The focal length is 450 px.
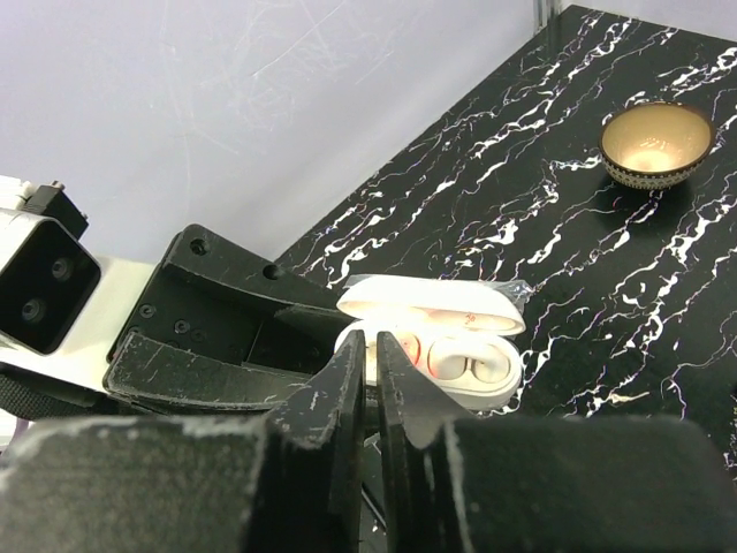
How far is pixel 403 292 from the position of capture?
159 mm

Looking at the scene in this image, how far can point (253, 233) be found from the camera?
69.2 centimetres

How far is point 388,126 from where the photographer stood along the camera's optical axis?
70.9 cm

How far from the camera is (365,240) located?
0.642m

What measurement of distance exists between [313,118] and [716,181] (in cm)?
50.7

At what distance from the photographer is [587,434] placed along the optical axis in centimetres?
3.3

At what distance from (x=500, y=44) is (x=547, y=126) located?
210mm

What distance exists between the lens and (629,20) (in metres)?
0.687

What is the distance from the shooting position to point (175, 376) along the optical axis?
6.51 inches

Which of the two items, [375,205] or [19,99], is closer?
[19,99]

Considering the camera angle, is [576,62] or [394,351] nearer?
[394,351]

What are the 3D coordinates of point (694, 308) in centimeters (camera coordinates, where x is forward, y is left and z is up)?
(44.9, -32.4, -2.7)

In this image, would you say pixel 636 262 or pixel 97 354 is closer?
pixel 97 354

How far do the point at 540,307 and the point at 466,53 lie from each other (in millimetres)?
456

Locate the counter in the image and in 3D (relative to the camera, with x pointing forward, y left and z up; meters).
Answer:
(610,271), at (0.498, -0.264, 0.011)

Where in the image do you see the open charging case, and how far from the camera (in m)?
[466, 361], 0.154 m

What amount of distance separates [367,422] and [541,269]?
1.367 ft

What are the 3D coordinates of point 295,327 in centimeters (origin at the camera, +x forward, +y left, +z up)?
(20.1, 3.5, -2.1)

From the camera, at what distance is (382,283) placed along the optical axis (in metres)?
0.162
